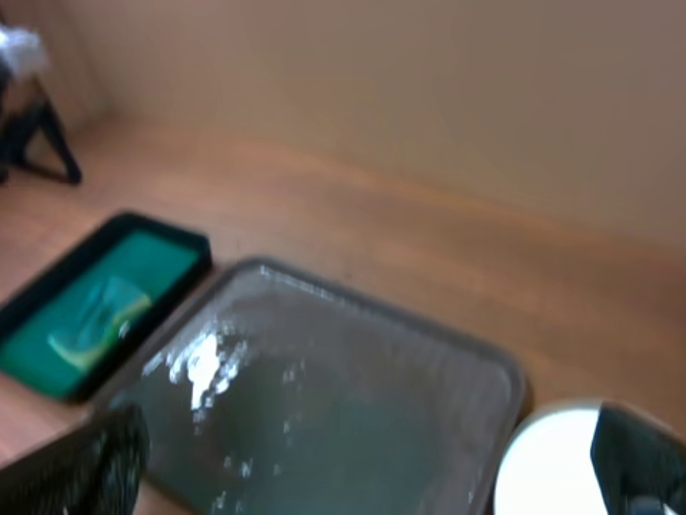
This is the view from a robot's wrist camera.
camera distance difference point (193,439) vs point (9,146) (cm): 10.9
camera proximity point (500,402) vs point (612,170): point (500,402)
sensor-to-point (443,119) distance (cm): 64.0
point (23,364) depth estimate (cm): 56.5
